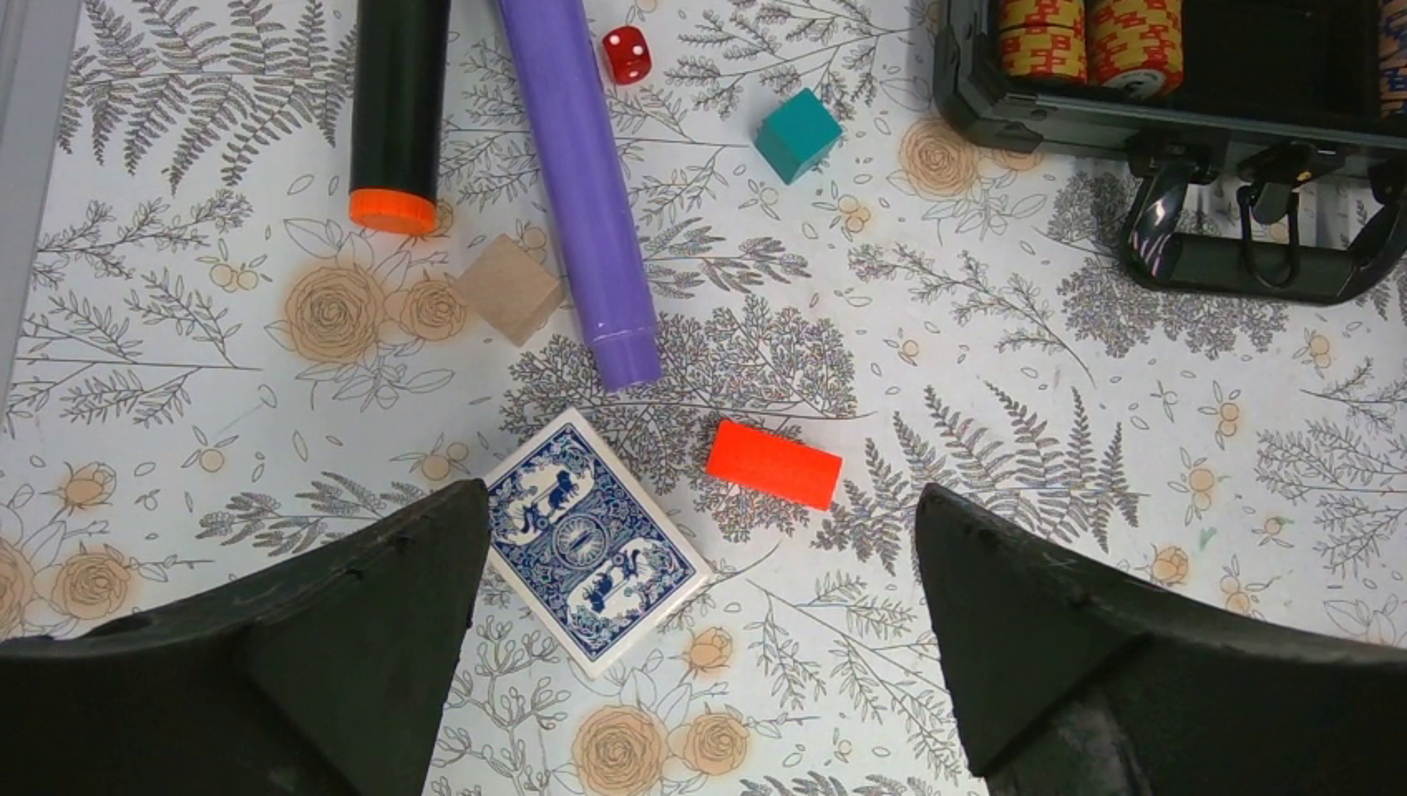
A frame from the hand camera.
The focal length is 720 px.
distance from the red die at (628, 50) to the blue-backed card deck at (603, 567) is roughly 0.218 m
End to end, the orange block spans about 0.054 m.
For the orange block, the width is 0.024 m.
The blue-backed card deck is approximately 0.088 m in width.
